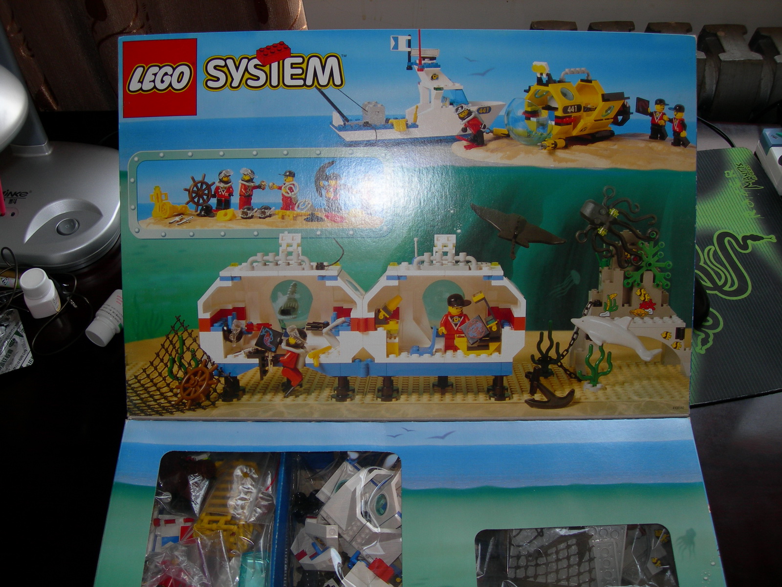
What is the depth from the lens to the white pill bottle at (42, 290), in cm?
76.7
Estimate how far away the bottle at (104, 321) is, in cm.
76.8
